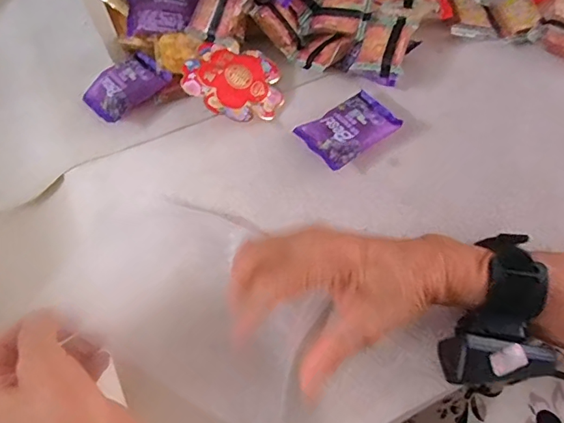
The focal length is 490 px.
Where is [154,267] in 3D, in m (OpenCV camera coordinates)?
(-0.097, 0.042, 0.374)

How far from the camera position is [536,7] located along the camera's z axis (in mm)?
502

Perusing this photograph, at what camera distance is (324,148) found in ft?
1.422

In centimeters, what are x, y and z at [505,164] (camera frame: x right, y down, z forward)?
(19.7, -4.2, 43.4)

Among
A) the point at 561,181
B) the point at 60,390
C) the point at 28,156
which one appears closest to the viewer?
the point at 60,390

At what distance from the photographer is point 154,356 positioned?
332 mm

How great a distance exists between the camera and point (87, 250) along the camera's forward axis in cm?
39.2

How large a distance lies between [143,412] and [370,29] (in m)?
0.392

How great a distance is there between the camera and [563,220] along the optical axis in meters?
0.403

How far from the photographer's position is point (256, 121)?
1.548ft

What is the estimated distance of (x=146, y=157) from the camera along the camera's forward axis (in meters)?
0.454

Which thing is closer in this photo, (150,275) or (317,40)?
(150,275)

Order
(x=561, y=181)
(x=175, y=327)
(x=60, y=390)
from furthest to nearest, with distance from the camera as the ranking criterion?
(x=561, y=181) → (x=175, y=327) → (x=60, y=390)

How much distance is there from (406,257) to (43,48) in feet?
1.518

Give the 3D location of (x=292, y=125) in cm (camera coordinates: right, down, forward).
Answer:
(1.0, -8.3, 47.4)

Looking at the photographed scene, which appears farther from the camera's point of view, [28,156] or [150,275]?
[28,156]

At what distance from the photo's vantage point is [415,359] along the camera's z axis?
1.139 feet

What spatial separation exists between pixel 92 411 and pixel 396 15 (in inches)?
16.83

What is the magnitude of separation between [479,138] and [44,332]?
383mm

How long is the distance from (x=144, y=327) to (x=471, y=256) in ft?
0.737

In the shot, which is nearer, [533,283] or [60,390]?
[60,390]

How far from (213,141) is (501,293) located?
0.282 m

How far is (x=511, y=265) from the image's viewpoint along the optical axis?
0.312 metres
